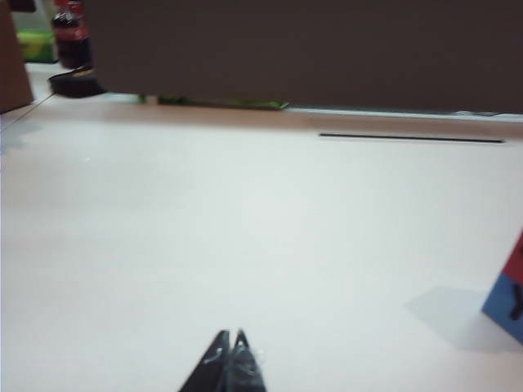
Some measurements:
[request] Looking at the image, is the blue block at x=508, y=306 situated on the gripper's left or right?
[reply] Right.
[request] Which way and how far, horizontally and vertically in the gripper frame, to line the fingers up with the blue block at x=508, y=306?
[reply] Right 8.1 in, down 5.8 in.
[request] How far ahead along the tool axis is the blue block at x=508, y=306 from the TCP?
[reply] 6.3 in.
